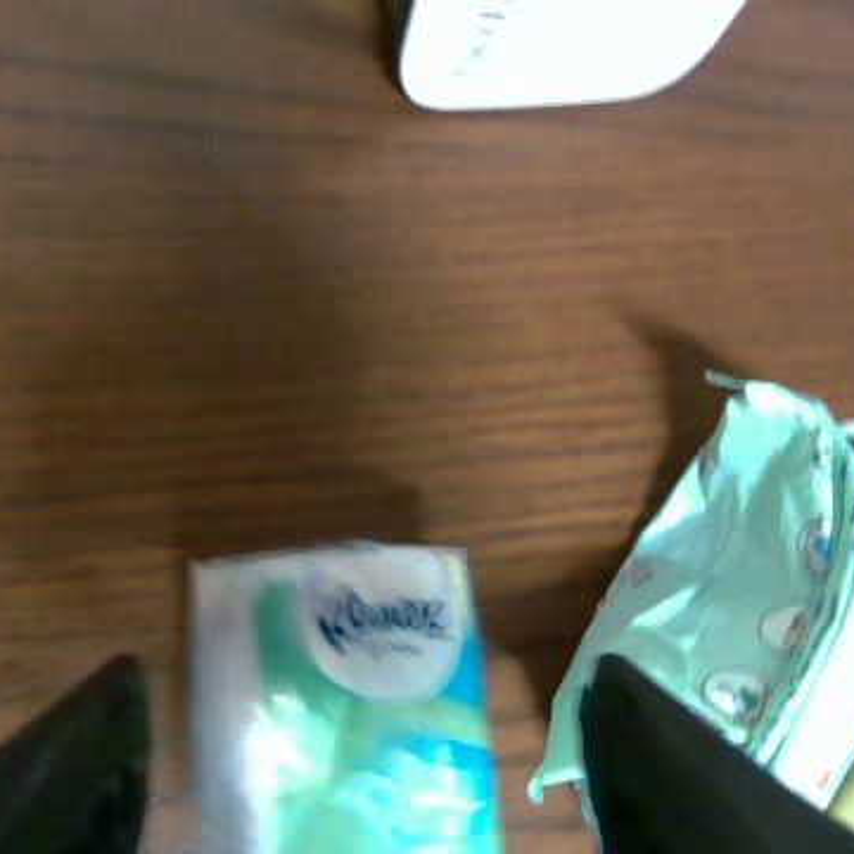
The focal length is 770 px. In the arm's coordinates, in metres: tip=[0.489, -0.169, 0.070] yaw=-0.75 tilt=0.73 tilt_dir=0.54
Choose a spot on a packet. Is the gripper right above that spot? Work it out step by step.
Packet: at (345, 767)
Spot straight below the gripper: (294, 676)
Gap right in the image ≈ 0.011 m
Gap up in the image ≈ -0.016 m
Image right, in the arm's axes = (cos(yaw), sin(yaw)) = (cos(-0.75), sin(-0.75)) = (0.732, -0.682)
Image up, in the arm's axes = (-sin(yaw), cos(yaw)) = (0.682, 0.732)
Move = gap right × image right + gap up × image up = 0.011 × (0.732, -0.682) + (-0.016) × (0.682, 0.732) = (-0.003, -0.019) m
Goal = tip + move = (0.489, -0.169) + (-0.003, -0.019) = (0.486, -0.188) m
Distance to move = √((-0.003)² + (-0.019)²) = 0.019 m
Lined up (within 0.02 m)? 0.019 < 0.02, so yes
